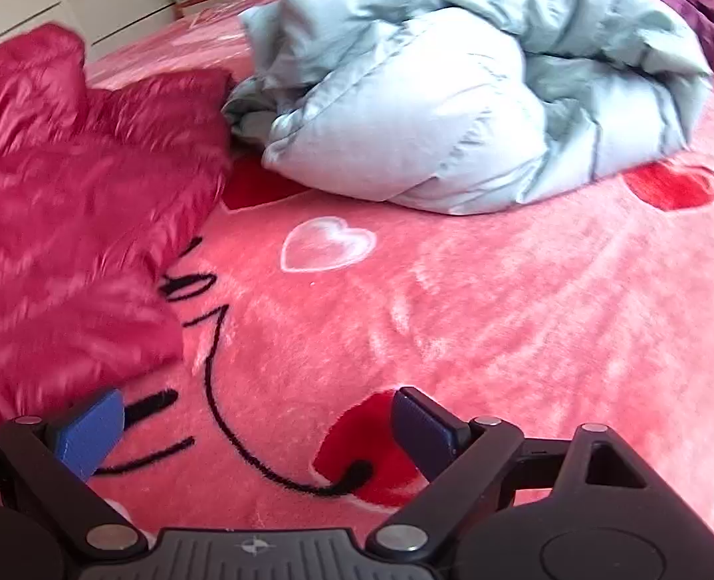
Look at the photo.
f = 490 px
**depth from camera for point x=451, y=258**
222 mm.

**Find the distance between point x=320, y=400 and the camera.**
180 mm.

**In terms of distance to the camera, which is greater: point x=297, y=389 or point x=90, y=169?**
Point x=90, y=169.

**What's the z-distance of point x=696, y=357 from the camera?**
149 mm.

